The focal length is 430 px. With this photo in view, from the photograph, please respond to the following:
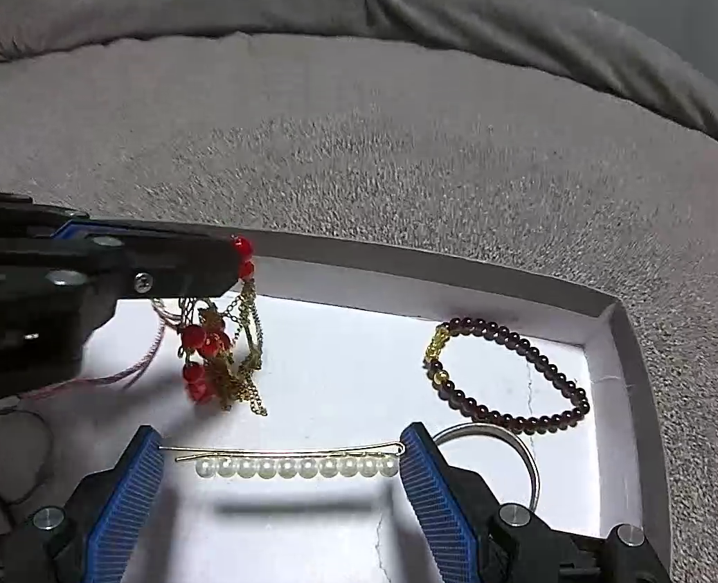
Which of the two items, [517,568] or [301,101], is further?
[301,101]

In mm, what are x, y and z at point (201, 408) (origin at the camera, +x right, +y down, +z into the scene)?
(-61, 46, 153)

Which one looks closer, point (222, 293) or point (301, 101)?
point (222, 293)

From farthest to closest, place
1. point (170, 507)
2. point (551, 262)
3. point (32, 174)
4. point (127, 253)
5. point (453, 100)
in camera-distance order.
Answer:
point (453, 100)
point (32, 174)
point (551, 262)
point (170, 507)
point (127, 253)

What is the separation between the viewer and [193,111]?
349mm

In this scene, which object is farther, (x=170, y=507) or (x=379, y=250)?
(x=379, y=250)

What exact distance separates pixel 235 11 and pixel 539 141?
49.2 cm

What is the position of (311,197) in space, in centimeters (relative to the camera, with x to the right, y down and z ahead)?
(-2.7, -5.7, 25.3)

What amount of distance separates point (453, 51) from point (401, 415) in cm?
52.2

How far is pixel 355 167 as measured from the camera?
28.0 cm

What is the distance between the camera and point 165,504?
4.90 inches

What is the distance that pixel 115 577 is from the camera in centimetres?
6.0

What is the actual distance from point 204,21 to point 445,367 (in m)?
0.649

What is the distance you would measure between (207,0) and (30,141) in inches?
15.18

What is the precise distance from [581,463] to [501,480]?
3.8 centimetres

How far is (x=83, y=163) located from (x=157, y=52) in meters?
0.325

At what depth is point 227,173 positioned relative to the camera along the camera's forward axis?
0.899 ft

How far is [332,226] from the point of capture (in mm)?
234

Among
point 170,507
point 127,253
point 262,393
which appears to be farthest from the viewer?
point 262,393

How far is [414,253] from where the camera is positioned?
0.563 feet

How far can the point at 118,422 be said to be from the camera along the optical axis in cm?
14.4

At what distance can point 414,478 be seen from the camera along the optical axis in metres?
0.104

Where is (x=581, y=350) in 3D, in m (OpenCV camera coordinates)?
(0.106, 0.025, 0.181)
